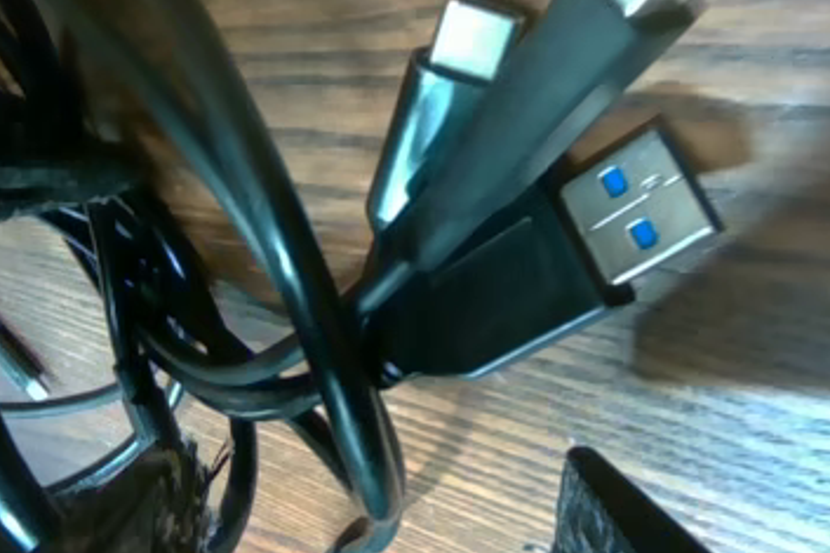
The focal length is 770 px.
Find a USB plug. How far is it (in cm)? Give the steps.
Position in the image: (636, 203)
Edges: (582, 236), (690, 175)
Size in pixels = sqrt((690 - 582)^2 + (236 - 175)^2) = 124 px
Actual size: about 1.3 cm
Depth = focal length * actual size / size in pixels = 770 * 1.3 / 124 = 8.1 cm
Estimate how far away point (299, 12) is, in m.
0.100
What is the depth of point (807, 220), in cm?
7.5
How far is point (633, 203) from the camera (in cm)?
8.2
